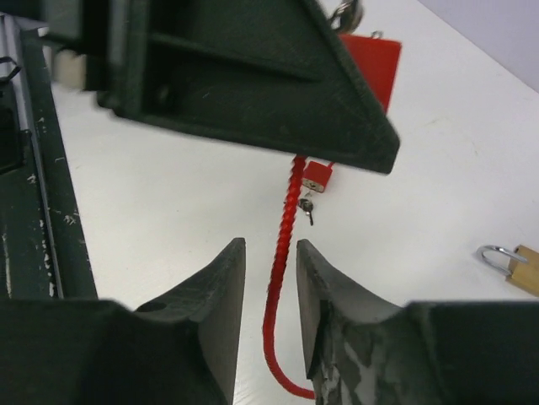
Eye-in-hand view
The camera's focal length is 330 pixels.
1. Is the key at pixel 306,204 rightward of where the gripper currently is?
yes
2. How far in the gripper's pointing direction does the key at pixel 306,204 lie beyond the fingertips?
18.6 cm
